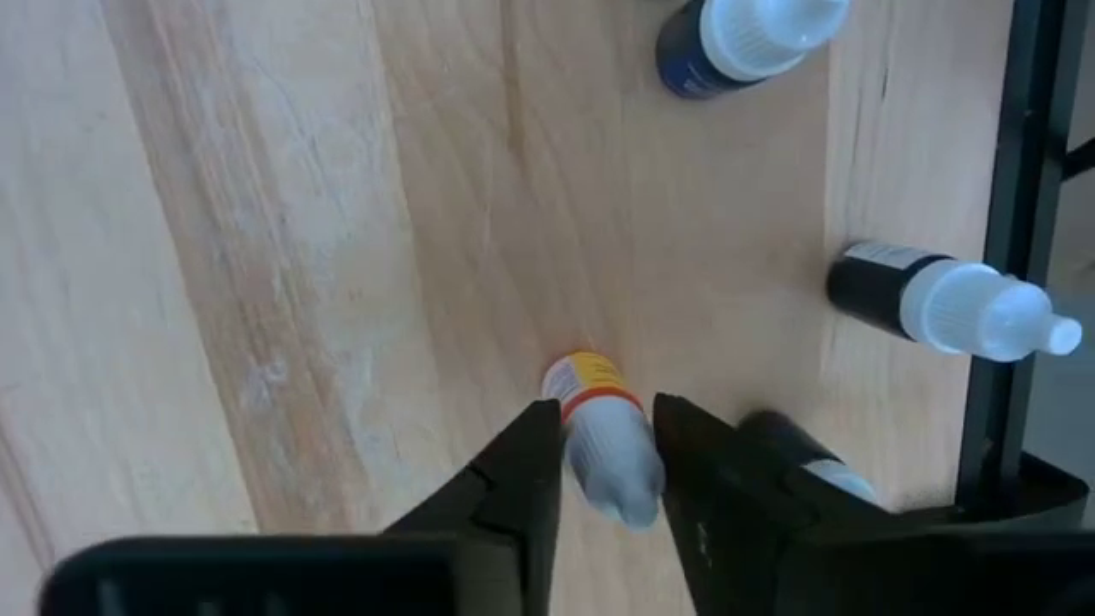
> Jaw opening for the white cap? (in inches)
Somewhere near 0.5 inches.
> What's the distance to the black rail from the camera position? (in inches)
About 5.5 inches.
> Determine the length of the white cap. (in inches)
Roughly 0.9 inches at its longest.
